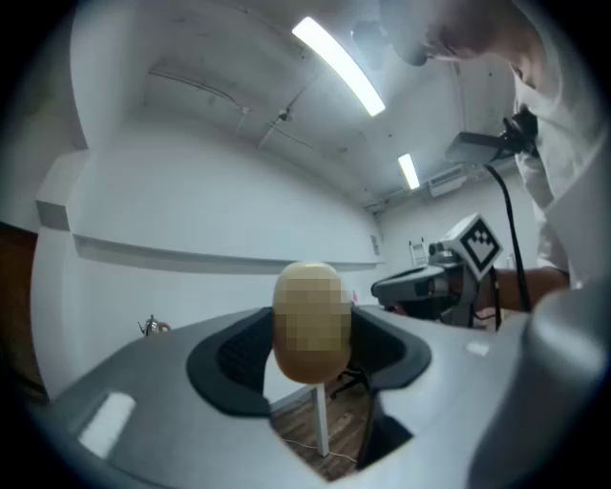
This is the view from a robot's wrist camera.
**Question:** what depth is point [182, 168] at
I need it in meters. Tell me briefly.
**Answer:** Point [182, 168] lies at roughly 1.012 meters from the camera.

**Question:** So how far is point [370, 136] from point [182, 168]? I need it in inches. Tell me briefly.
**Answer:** Between point [370, 136] and point [182, 168], the distance is 103.3 inches.

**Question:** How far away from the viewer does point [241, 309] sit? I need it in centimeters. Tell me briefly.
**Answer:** From the lens, point [241, 309] is about 120.7 centimeters away.

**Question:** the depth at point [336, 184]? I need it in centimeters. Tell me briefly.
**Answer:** The z-distance from the camera to point [336, 184] is 281.9 centimeters.

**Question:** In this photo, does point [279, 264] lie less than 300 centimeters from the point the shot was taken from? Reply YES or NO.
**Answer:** YES

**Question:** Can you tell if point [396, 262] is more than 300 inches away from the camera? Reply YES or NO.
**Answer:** NO

